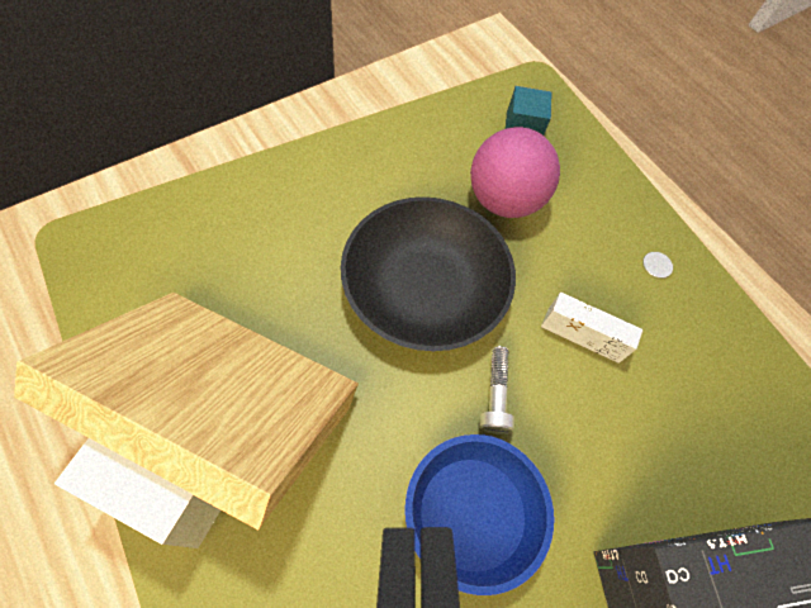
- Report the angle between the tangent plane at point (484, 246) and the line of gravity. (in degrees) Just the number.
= 42
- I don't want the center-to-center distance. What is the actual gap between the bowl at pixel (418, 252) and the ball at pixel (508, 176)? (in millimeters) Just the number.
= 10
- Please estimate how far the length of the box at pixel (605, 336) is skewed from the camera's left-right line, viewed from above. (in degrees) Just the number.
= 26
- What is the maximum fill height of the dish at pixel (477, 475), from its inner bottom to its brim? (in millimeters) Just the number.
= 18
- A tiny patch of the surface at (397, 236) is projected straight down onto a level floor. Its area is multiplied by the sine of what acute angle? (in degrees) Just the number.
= 55
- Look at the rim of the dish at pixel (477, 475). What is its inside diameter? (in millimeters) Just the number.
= 67
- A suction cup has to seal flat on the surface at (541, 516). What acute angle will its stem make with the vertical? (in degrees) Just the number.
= 74
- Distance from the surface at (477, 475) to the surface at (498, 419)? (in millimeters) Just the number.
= 32
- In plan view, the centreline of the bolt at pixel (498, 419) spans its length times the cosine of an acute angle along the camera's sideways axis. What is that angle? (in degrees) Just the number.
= 83
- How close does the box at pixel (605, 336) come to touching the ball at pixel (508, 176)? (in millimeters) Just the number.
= 58
